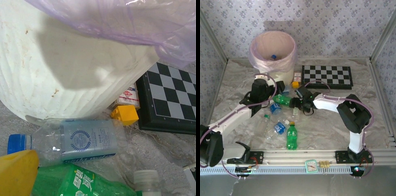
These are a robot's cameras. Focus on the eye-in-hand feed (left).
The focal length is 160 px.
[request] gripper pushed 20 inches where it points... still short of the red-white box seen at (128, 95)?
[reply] No.
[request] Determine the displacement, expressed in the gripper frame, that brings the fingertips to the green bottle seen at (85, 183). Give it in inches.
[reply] Left by 1.5 inches, then down by 4.0 inches, then forward by 2.3 inches.
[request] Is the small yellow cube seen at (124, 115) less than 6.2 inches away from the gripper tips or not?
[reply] No.
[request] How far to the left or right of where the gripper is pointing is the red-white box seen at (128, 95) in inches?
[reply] Right by 1.0 inches.
